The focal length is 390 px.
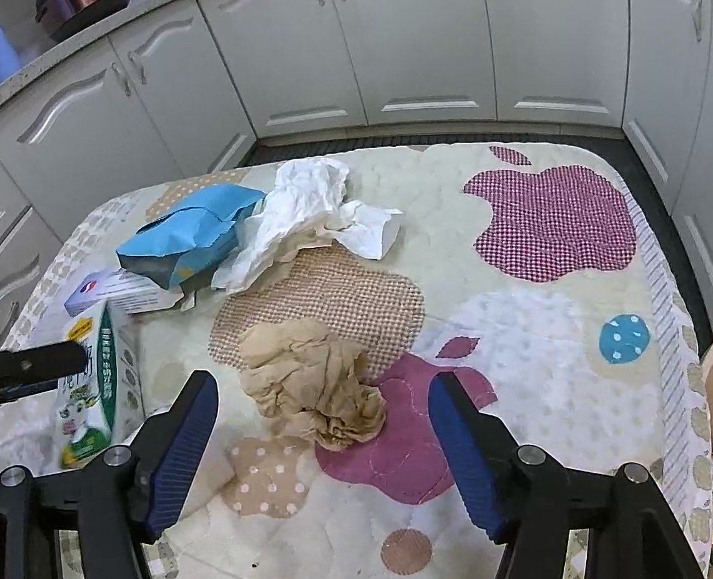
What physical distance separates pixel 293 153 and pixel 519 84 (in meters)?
0.84

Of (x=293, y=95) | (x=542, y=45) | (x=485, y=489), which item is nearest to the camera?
(x=485, y=489)

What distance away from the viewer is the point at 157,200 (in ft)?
1.19

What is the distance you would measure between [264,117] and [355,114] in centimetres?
35.6

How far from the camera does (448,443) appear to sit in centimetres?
9.8

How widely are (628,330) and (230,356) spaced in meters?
0.23

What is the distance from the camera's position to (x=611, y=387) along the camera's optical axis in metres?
0.15

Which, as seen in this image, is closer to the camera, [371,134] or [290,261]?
[290,261]

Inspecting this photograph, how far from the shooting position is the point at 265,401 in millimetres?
160

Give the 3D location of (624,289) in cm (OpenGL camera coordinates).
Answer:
(15.7, -0.1, -18.5)

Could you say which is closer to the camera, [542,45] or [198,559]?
[198,559]

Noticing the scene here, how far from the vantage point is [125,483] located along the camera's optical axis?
0.06 meters

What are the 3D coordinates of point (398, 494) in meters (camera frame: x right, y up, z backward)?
(0.020, -0.089, -0.152)

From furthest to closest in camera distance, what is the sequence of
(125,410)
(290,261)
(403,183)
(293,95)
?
(293,95), (403,183), (290,261), (125,410)

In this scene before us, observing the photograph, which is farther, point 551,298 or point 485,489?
point 551,298

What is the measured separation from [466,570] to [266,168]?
0.35 m

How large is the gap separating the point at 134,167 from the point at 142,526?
1026 millimetres

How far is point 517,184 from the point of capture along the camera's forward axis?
0.26 m

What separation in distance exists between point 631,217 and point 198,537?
32.6 centimetres

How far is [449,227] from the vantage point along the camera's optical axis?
248 mm

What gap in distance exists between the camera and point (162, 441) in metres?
0.08

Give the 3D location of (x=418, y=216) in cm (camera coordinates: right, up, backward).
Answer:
(4.3, 5.0, -26.1)

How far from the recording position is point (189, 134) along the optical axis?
1.04 m
